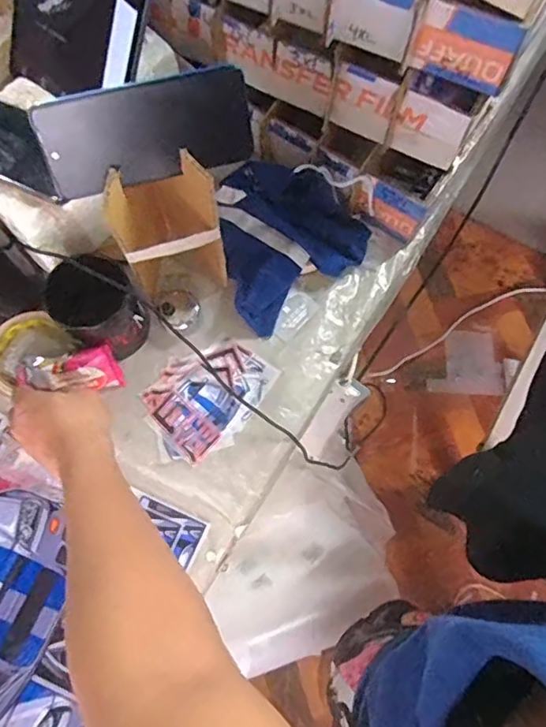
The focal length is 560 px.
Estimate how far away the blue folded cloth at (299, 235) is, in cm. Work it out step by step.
Opposite edges: (242, 319), (363, 222)
Actual size ≈ 17.0 cm
Size in pixels = sqrt((363 - 242)^2 + (319 - 222)^2) = 155 px
Distance = focal length * actual size / size in pixels = 560 * 17.0 / 155 = 61.4 cm
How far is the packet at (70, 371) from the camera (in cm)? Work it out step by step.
Opposite edges: (17, 380), (119, 365)
Actual size ≈ 10.7 cm
Size in pixels = sqrt((119 - 17)^2 + (380 - 365)^2) = 103 px
Distance = focal length * actual size / size in pixels = 560 * 10.7 / 103 = 58.2 cm
